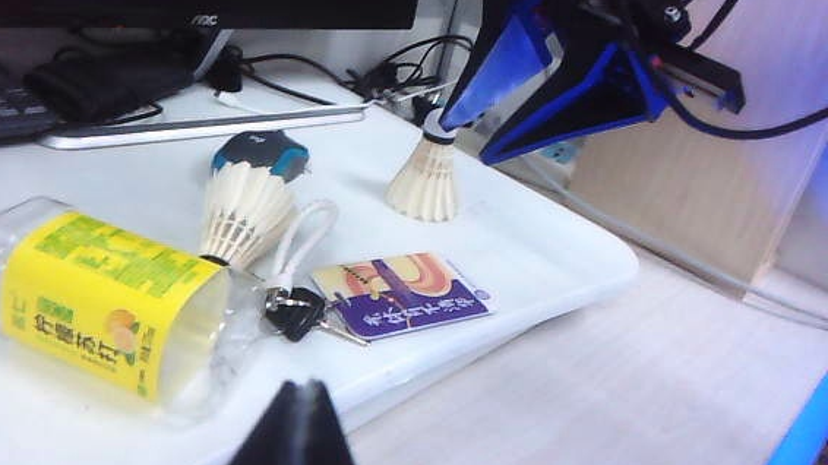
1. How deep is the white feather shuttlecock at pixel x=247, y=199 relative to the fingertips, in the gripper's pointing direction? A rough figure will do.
0.26 m
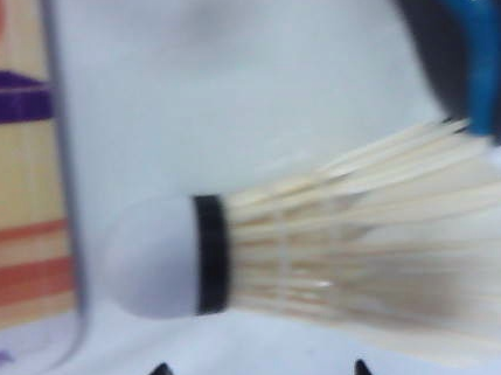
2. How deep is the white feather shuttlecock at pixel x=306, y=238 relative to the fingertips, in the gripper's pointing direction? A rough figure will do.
0.05 m
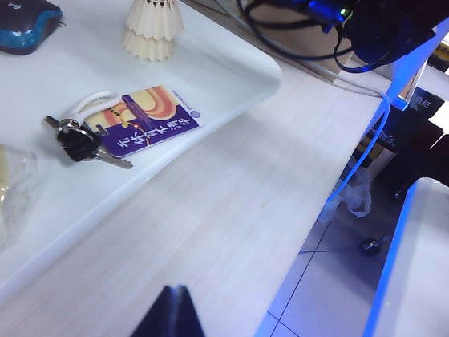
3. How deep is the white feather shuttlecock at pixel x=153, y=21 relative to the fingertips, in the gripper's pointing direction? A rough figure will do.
0.35 m
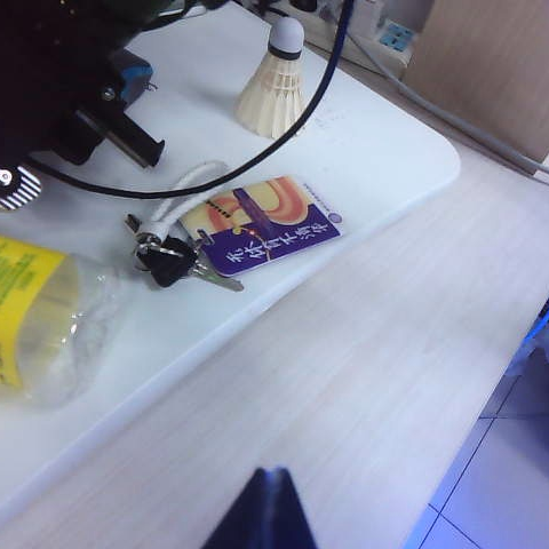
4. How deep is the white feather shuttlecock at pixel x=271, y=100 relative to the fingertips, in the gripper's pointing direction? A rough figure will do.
0.36 m
